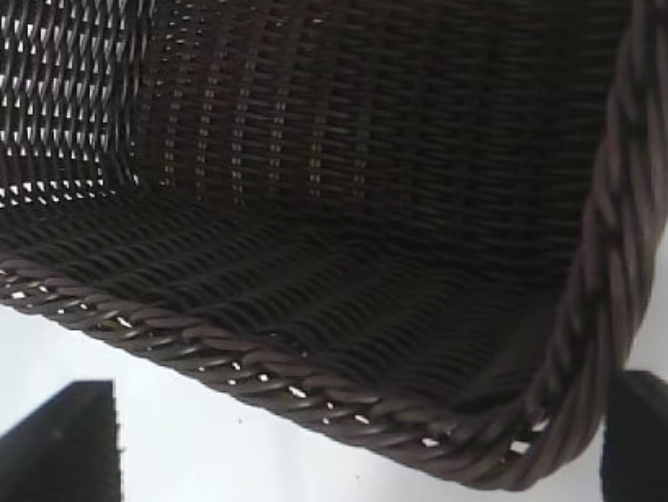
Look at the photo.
Based on this photo, what's the distance between the spot at (583, 372) and the spot at (191, 120)? Use centimetres.
~23.2 centimetres
depth of the spot at (265, 129)
Use centimetres.
~33.8 centimetres
farther from camera: the spot at (583, 372) or the spot at (446, 205)?
The spot at (446, 205)
